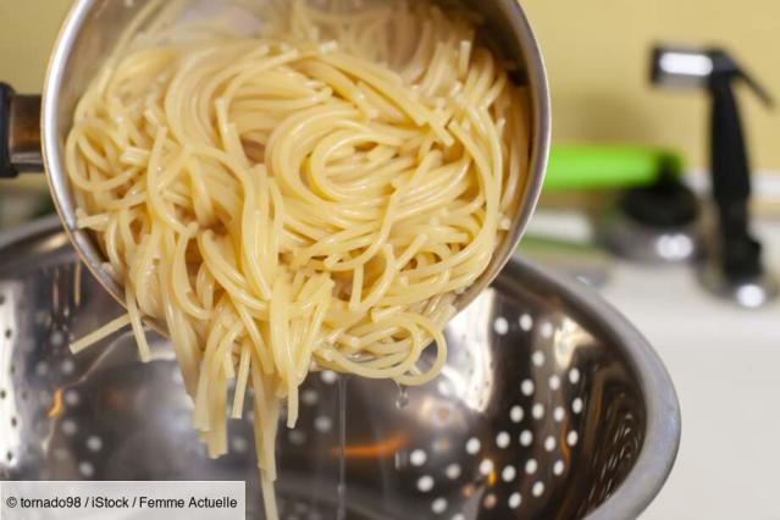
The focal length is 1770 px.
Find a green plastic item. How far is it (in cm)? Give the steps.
Position in the image: (608, 166)
Endpoints: (547, 169), (681, 162)
Span in pixels = √((681 − 547)² + (169 − 162)²) = 134 px
Real span ≈ 11.0 cm
Depth = focal length × real span ÷ span in pixels = 1770 × 11.0 ÷ 134 = 145.3 cm
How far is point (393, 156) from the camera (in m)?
1.156
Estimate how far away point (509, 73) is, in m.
1.148
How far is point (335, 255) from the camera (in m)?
1.103
